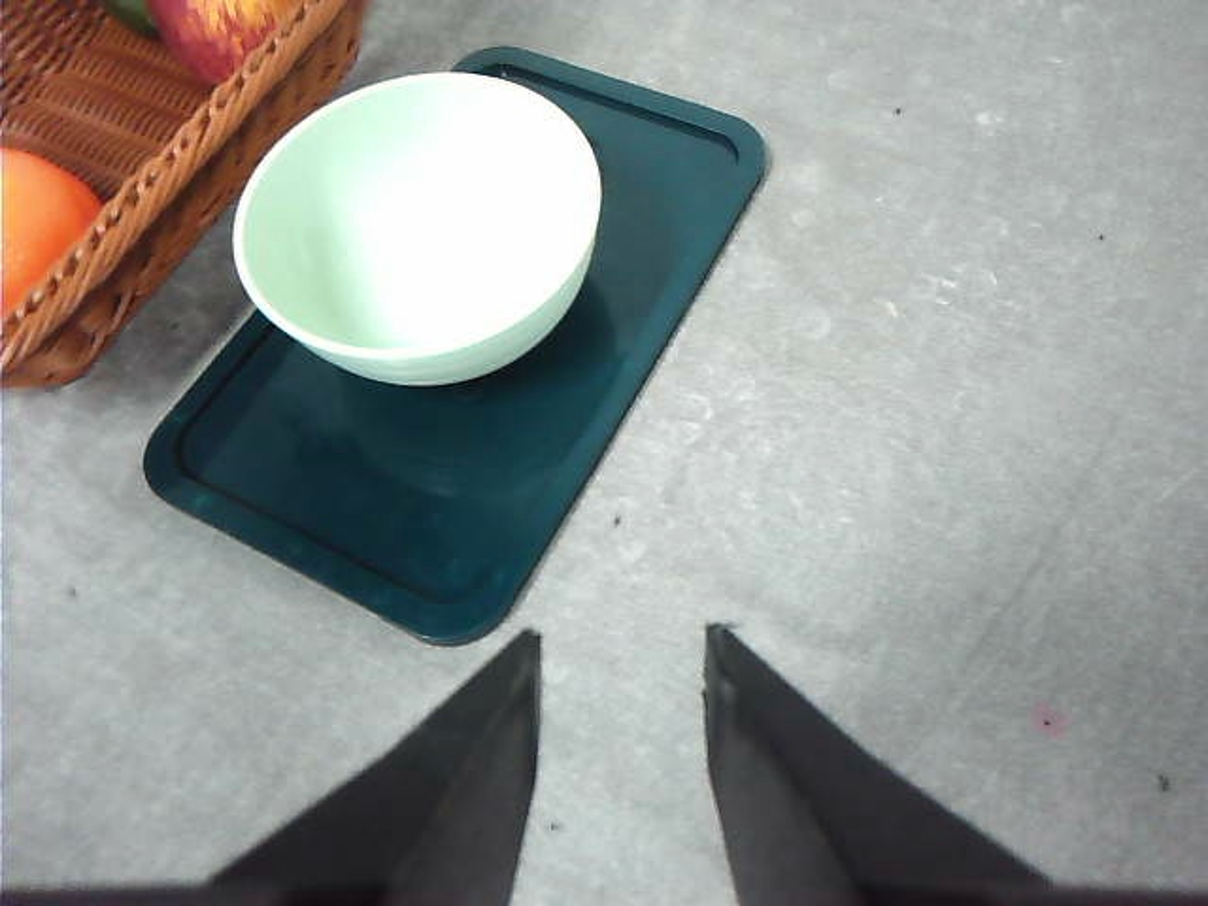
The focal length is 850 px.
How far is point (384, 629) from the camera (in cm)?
30.6
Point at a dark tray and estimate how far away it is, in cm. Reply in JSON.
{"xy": [418, 499], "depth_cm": 32.4}
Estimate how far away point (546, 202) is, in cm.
34.0
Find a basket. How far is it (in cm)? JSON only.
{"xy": [95, 95], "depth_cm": 42.9}
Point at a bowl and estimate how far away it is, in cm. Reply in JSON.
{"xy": [418, 221], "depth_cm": 35.8}
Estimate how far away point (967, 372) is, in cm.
33.7
